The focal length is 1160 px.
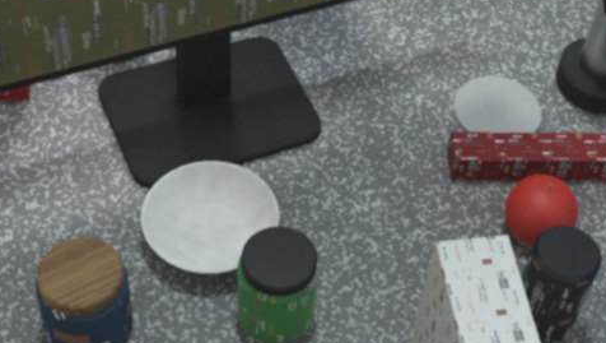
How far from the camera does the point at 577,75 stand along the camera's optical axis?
52.93 inches

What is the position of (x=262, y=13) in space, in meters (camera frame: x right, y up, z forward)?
(-0.042, 0.167, 1.230)

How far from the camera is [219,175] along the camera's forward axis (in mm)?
1241

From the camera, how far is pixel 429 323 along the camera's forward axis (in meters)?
1.036

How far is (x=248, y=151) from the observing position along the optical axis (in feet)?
4.205

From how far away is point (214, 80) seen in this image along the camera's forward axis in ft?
4.259

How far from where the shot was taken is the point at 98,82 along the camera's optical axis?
1.344 meters

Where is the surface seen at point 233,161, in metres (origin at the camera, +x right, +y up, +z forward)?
(-0.075, 0.011, 1.273)

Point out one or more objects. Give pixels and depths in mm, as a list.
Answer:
- can [559,279]: 1069 mm

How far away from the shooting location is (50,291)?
1.058 m

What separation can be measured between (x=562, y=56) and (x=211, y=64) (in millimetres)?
420

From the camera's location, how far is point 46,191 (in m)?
1.247
